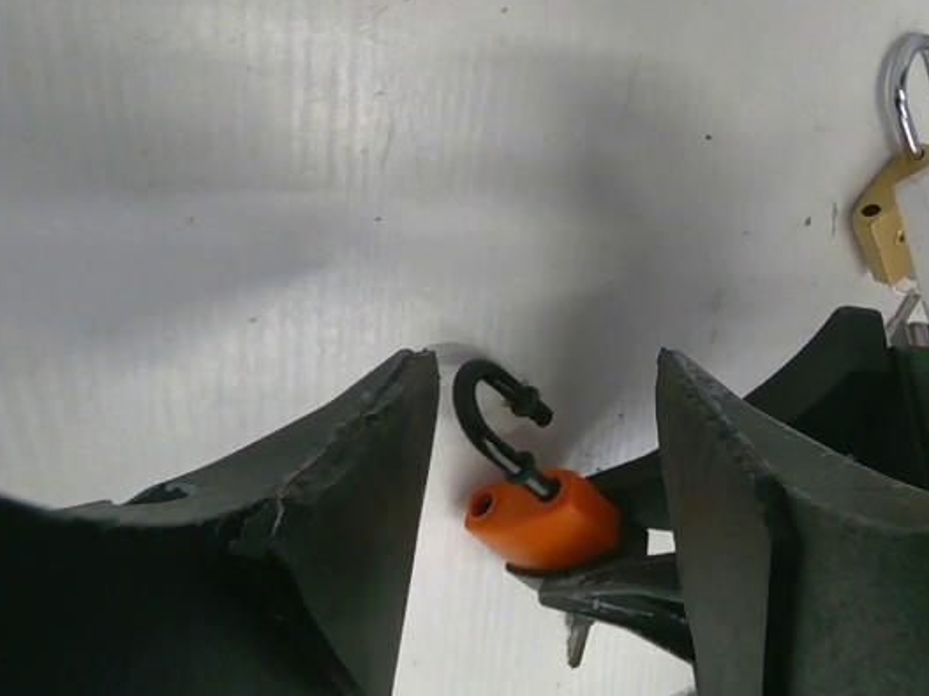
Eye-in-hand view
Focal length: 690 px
The along-axis distance from the fingertips to the brass padlock seen at (878, 224) works out to 4.4 inches.
Relative to the gripper, the brass padlock seen at (878, 224) is on the right.
The distance separating the orange padlock seen at (540, 518) from the fingertips is 2.9 inches.
